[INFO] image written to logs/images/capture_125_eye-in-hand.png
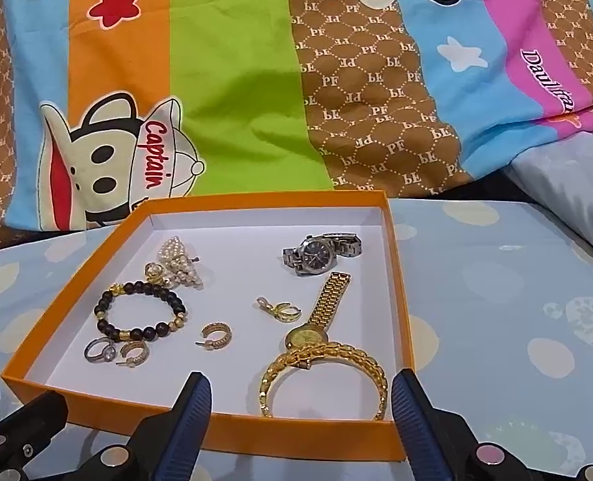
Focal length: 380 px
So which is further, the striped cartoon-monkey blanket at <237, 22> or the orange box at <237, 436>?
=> The striped cartoon-monkey blanket.
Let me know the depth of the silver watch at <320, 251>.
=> Approximately 10.2 in.
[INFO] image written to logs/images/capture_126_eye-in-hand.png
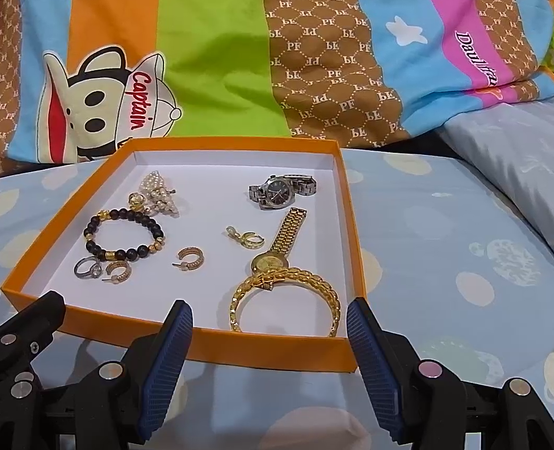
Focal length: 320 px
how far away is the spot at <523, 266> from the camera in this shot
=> Approximately 7.7 in.
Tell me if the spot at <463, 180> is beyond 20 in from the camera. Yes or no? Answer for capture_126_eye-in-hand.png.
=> No.
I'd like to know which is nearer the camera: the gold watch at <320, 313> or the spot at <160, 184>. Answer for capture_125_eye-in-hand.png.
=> The gold watch at <320, 313>.
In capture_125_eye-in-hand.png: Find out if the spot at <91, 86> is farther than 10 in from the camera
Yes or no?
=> Yes.
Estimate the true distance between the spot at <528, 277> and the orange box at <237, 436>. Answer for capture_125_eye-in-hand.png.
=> Approximately 8.4 in.
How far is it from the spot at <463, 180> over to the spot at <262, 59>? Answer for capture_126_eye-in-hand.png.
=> Approximately 11.1 in.
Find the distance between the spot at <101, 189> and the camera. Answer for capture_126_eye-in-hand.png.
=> Approximately 10.0 in.
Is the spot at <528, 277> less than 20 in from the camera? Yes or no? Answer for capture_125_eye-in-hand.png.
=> Yes.
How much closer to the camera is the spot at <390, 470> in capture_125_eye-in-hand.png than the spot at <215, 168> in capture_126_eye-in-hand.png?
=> 6.6 in.
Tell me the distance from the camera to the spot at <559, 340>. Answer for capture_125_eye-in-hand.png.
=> Approximately 7.1 in.
